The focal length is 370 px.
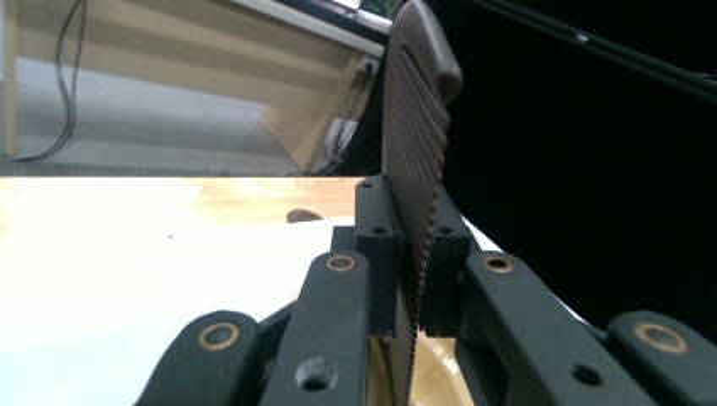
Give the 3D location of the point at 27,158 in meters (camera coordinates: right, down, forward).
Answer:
(-1.108, -0.151, 1.221)

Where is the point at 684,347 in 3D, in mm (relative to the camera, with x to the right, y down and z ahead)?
(49, 22, 55)

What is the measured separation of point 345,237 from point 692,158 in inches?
43.72

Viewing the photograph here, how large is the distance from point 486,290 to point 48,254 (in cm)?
25.5

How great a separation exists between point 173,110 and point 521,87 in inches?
62.55

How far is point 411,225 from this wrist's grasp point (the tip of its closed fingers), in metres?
0.030

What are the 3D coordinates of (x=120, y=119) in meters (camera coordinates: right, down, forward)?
(-1.070, -0.378, 1.642)

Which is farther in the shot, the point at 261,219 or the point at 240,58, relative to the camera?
the point at 240,58

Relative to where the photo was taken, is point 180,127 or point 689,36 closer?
point 689,36

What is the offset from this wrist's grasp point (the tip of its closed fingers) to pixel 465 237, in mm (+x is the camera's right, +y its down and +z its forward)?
(15, 6, -28)

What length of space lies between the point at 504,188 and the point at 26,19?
1475mm

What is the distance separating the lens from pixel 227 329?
0.200ft

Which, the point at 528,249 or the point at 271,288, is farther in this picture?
the point at 528,249

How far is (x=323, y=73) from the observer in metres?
1.691

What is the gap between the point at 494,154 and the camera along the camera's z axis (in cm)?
119.0

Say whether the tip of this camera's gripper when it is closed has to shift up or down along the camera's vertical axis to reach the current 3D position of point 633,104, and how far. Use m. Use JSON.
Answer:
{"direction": "up", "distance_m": 0.255}

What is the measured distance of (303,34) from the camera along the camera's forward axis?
151.4 cm

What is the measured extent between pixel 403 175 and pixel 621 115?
3.656ft

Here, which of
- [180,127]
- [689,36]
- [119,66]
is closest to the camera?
[689,36]

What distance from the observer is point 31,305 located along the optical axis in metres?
0.188

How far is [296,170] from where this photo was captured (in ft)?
6.394

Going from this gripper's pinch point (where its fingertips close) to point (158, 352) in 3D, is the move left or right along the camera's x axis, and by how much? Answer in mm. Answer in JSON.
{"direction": "left", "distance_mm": 118}

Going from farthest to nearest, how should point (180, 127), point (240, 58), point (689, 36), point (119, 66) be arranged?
point (180, 127) > point (240, 58) > point (119, 66) > point (689, 36)

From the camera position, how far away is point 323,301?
0.066 m

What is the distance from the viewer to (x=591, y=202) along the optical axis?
1013mm

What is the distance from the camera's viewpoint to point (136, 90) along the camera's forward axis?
167.5cm

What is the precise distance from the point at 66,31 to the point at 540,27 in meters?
1.383
